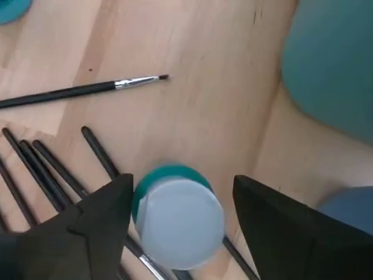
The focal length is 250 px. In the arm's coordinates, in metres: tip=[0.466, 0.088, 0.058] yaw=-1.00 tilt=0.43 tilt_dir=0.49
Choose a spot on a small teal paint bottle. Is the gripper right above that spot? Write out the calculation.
Small teal paint bottle: at (178, 216)
Where the gripper would land: (189, 184)
Gap right in the image: about -0.007 m
Gap up in the image: about -0.006 m
Image right, in the arm's axes = (cos(yaw), sin(yaw)) = (cos(-1.00), sin(-1.00)) = (0.540, -0.841)
Image up, in the arm's axes = (-sin(yaw), cos(yaw)) = (0.841, 0.540)
Move = gap right * image right + gap up * image up = -0.007 * (0.540, -0.841) + (-0.006) * (0.841, 0.540) = (-0.009, 0.003) m
Goal = tip + move = (0.466, 0.088) + (-0.009, 0.003) = (0.457, 0.091) m
Distance to move = sqrt((-0.009)^2 + 0.003^2) = 0.009 m
Lined up (within 0.02 m)? 0.009 < 0.02, so yes
